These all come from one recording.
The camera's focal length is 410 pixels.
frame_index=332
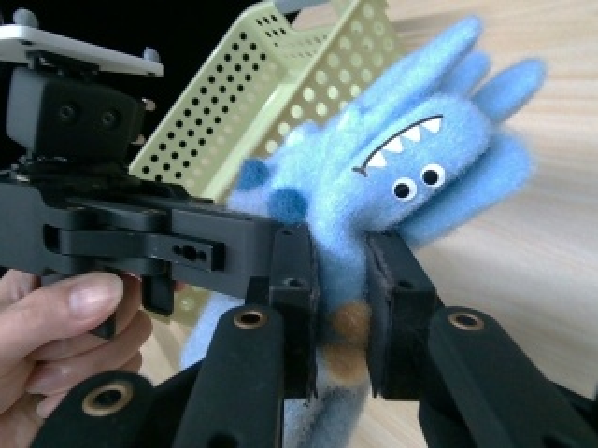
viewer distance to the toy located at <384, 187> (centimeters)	9
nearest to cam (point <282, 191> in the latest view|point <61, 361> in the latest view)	point <282, 191> in the latest view
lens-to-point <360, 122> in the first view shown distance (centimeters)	10
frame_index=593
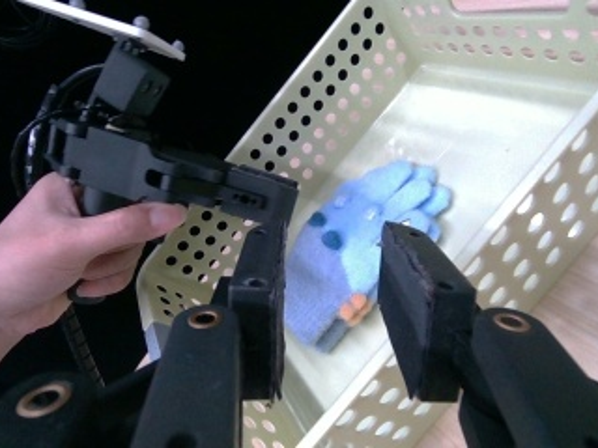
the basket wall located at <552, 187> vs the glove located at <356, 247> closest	basket wall
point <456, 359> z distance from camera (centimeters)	7
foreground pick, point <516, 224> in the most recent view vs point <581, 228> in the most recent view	point <516, 224> in the most recent view
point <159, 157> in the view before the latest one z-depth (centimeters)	43
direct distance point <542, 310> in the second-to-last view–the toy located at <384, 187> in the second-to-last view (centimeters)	14
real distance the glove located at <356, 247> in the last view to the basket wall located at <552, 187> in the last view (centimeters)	12
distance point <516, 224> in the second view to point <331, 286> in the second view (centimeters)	12
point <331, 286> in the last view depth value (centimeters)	25
